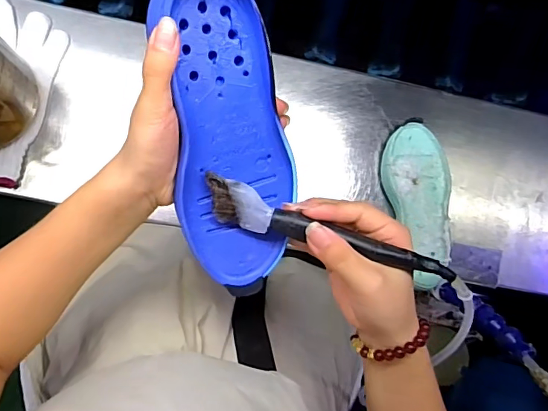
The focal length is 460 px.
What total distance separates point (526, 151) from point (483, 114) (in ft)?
0.269

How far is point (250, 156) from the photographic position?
325mm

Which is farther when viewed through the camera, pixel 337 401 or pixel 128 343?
pixel 337 401

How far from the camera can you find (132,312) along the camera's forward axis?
425 mm

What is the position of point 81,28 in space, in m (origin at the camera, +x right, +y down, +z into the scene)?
(-0.230, -0.213, 0.540)

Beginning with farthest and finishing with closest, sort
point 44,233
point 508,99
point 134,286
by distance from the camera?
point 508,99
point 134,286
point 44,233

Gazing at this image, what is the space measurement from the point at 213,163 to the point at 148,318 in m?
0.180

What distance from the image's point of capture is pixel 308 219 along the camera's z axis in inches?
12.12

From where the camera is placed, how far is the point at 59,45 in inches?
21.12

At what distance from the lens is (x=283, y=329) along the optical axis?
0.482m

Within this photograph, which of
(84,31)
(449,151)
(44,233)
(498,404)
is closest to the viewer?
(44,233)

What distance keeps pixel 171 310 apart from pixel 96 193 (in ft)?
0.531

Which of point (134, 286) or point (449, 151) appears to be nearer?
point (134, 286)

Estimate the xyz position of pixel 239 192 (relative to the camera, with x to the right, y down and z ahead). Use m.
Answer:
(-0.023, -0.009, 0.310)

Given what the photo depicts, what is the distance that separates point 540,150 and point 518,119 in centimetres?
5.5

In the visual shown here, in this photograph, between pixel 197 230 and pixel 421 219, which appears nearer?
pixel 197 230

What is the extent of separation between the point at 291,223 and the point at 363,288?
6.2cm

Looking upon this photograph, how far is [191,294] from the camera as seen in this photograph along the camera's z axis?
17.38 inches

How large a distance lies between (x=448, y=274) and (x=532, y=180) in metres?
0.386

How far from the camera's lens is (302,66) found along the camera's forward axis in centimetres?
57.4

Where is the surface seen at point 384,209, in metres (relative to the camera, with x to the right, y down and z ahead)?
(0.137, 0.005, 0.577)

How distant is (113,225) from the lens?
1.031 ft

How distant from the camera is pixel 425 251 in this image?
57.4 centimetres
